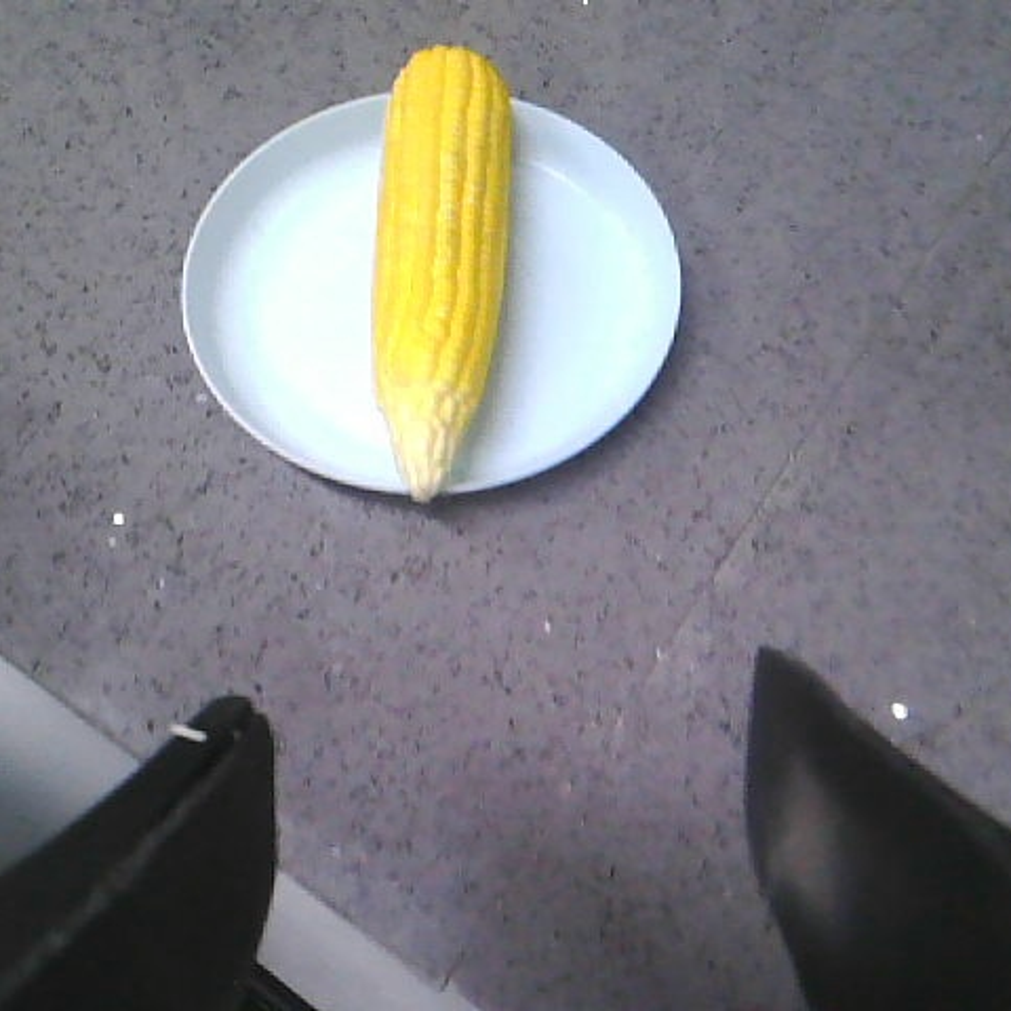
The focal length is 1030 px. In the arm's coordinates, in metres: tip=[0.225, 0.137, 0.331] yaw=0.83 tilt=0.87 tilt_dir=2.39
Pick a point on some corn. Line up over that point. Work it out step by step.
Corn: at (449, 116)
Where the gripper would land: (518, 950)
Gap right in the image ≈ -0.018 m
Gap up in the image ≈ 0.270 m
Image right, in the arm's axes = (cos(yaw), sin(yaw)) = (cos(0.83), sin(0.83)) = (0.675, 0.738)
Image up, in the arm's axes = (-sin(yaw), cos(yaw)) = (-0.738, 0.675)
Move = gap right × image right + gap up × image up = -0.018 × (0.675, 0.738) + 0.270 × (-0.738, 0.675) = (-0.211, 0.169) m
New position = tip + move = (0.225, 0.137) + (-0.211, 0.169) = (0.014, 0.306) m
Length of the move = √((-0.211)² + 0.169²) = 0.270 m
Lined up before moving (within 0.02 m)? 0.270 ≥ 0.02, so no
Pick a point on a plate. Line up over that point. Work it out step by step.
Plate: at (276, 285)
Where the gripper would land: (518, 950)
Gap right in the image ≈ -0.087 m
Gap up in the image ≈ 0.235 m
Image right, in the arm's axes = (cos(yaw), sin(yaw)) = (cos(0.83), sin(0.83)) = (0.675, 0.738)
Image up, in the arm's axes = (-sin(yaw), cos(yaw)) = (-0.738, 0.675)
Move = gap right × image right + gap up × image up = -0.087 × (0.675, 0.738) + 0.235 × (-0.738, 0.675) = (-0.232, 0.094) m
New position = tip + move = (0.225, 0.137) + (-0.232, 0.094) = (-0.007, 0.231) m
Length of the move = √((-0.232)² + 0.094²) = 0.250 m
Lined up before moving (within 0.02 m)? 0.250 ≥ 0.02, so no
